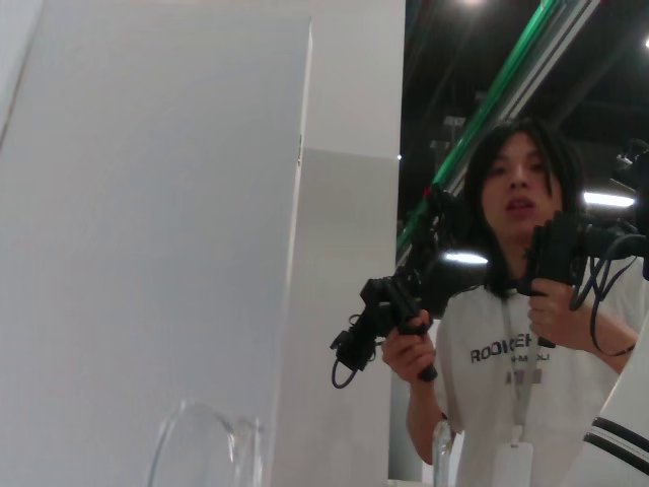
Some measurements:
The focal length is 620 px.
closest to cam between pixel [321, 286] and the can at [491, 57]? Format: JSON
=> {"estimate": null}
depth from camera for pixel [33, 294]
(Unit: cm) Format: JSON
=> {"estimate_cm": 74.4}
